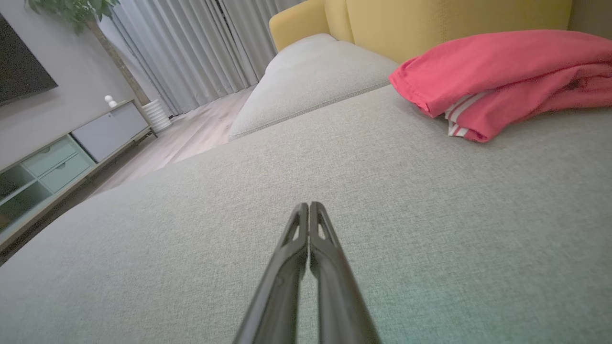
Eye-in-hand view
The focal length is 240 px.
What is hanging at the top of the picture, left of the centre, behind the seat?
Grey curtains

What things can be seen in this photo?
A grey and yellow sofa, a folded red cloth, curtains, a potted plant, a low cabinet, part of a dark screen and the gripper's jaws.

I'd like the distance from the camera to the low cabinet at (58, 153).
173.0 cm

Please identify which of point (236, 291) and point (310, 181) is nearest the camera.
point (236, 291)

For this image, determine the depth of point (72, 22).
234.1 cm

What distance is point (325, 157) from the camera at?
27.7 cm

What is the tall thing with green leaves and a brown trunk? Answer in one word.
Plant

